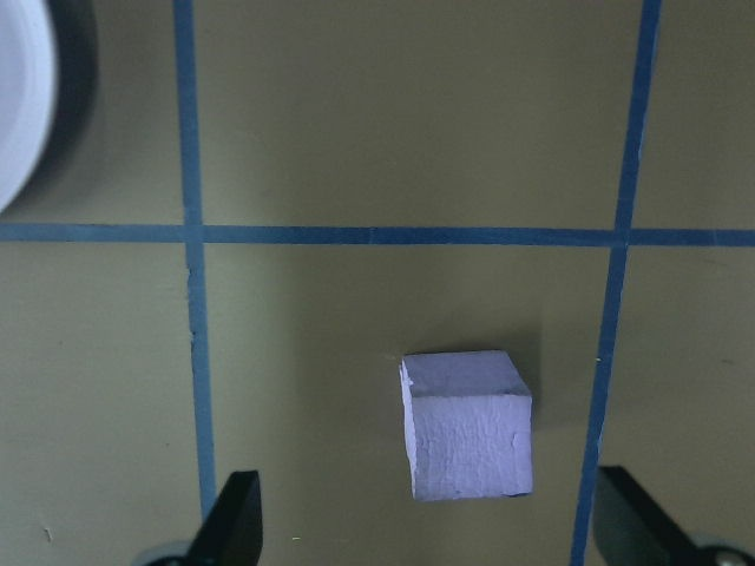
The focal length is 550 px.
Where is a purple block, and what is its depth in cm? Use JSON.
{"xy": [467, 400], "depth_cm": 26.3}
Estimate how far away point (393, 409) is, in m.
0.329
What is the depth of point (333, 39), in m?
0.279
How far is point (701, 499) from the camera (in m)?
0.352
